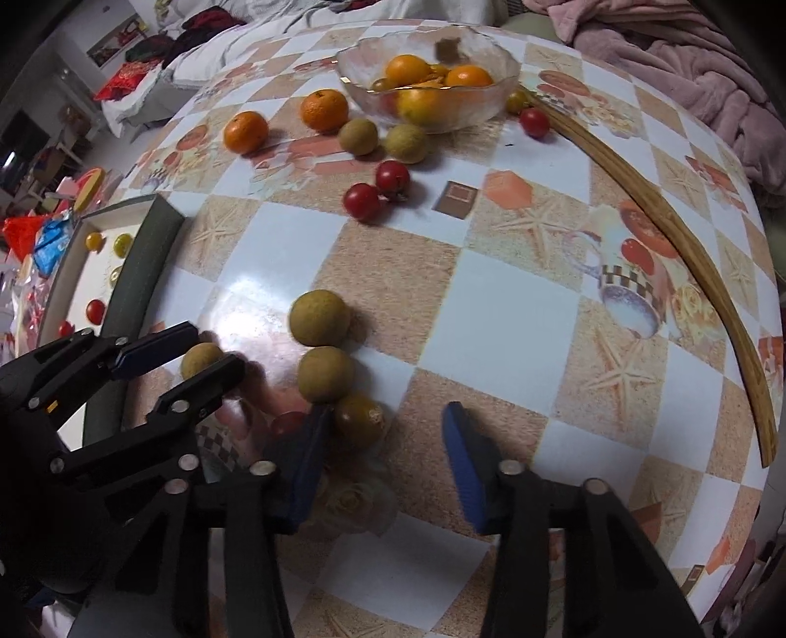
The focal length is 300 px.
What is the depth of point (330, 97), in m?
0.16
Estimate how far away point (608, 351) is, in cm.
11.9
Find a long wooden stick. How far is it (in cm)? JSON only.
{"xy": [563, 120], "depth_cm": 14.9}
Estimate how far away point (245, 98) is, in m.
0.23
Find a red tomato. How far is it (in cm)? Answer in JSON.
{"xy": [533, 120], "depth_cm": 14.5}
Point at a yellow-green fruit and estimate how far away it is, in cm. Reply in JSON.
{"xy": [320, 315], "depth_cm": 12.3}
